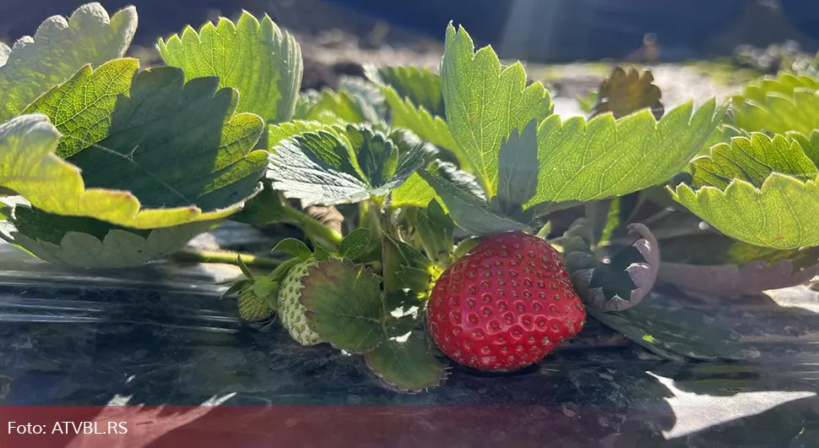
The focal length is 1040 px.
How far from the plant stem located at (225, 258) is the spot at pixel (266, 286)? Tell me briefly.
About 3.4cm apart.
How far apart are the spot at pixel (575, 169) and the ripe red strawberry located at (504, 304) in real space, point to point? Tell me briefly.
It's about 3.5cm.
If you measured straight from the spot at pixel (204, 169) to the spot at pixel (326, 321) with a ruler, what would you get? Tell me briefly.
~4.5cm
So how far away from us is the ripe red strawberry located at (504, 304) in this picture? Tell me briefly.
I'd say 24.1cm.
